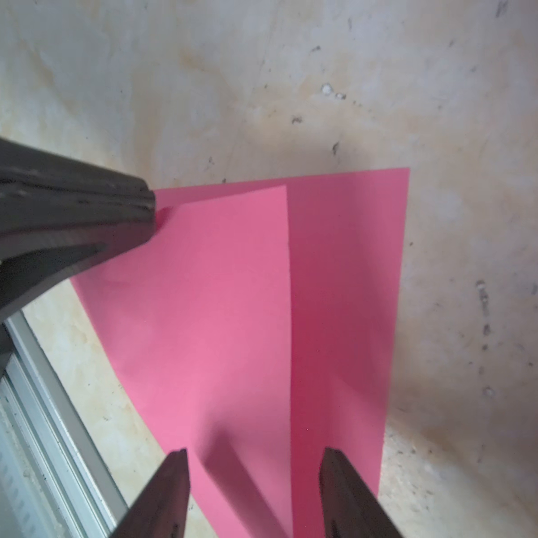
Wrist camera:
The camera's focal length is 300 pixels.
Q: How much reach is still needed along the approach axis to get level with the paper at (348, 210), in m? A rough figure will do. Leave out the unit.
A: 0.05
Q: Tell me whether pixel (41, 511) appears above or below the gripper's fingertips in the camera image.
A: below
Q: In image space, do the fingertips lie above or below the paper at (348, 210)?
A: below
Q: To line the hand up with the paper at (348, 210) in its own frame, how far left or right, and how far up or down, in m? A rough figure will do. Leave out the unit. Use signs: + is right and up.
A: +0.03, +0.06
